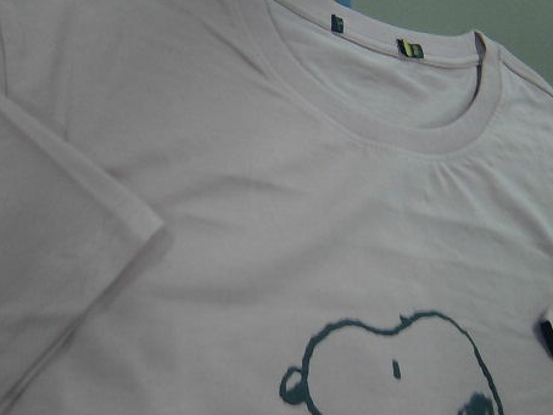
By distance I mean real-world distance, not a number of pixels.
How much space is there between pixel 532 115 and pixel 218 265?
0.834 ft

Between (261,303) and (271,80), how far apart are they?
0.388 ft

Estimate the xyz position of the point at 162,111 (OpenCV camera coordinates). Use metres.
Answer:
(-0.053, -0.045, 0.260)

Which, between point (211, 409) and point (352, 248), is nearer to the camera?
point (211, 409)

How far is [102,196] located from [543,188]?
0.27 metres

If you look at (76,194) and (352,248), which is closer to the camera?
(76,194)

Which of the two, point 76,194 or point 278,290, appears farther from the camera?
point 278,290

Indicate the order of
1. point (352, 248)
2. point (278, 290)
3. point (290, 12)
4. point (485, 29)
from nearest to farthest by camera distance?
point (278, 290)
point (352, 248)
point (290, 12)
point (485, 29)

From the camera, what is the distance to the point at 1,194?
215 mm

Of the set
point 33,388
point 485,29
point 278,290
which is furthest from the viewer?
point 485,29

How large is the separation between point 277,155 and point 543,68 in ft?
0.79

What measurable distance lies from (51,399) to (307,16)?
0.24m

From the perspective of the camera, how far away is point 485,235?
0.33 meters

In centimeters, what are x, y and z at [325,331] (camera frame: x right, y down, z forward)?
(2.2, 5.6, 25.8)

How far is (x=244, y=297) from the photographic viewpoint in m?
0.25

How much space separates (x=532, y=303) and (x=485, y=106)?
0.410 feet

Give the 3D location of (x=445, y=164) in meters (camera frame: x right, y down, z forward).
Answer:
(0.096, -0.024, 0.331)

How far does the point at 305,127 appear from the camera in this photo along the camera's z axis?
0.967ft

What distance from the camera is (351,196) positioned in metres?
0.29

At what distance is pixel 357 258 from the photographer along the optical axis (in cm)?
28.0

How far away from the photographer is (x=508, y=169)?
35.3cm

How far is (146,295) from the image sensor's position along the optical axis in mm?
227

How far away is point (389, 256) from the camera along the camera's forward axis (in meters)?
0.29
